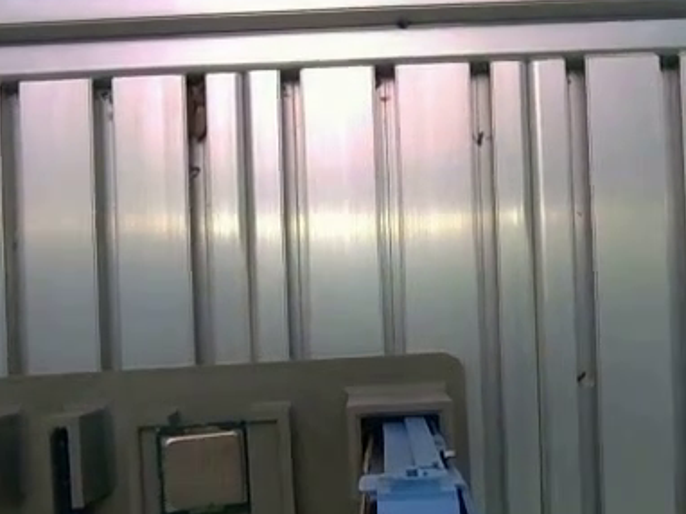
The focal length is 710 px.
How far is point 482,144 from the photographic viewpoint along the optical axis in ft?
1.00

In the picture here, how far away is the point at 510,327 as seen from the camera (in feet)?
0.96

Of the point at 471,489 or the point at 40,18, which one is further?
the point at 40,18

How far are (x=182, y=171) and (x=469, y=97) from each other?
12.4cm

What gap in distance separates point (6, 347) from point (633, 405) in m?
0.26

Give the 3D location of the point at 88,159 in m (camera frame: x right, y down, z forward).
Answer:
(-0.107, -0.041, 0.308)

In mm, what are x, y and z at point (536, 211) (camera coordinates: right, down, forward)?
(81, -19, 297)

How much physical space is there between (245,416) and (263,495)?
0.03 meters

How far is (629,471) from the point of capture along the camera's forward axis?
28.4 centimetres

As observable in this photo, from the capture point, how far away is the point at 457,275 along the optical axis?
295 millimetres

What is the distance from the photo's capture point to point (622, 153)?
296 millimetres

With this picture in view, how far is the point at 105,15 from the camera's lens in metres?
0.31

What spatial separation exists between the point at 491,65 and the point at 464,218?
6.5cm

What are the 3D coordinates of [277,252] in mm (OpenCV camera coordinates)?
(-27, -2, 300)

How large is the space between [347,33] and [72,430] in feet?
0.64

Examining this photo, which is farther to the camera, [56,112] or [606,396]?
[56,112]

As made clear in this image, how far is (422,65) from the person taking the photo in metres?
0.30

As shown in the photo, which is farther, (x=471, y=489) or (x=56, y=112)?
(x=56, y=112)

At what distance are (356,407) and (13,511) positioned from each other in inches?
6.09

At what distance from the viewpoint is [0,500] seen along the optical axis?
10.87 inches

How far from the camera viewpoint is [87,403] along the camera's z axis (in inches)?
11.44
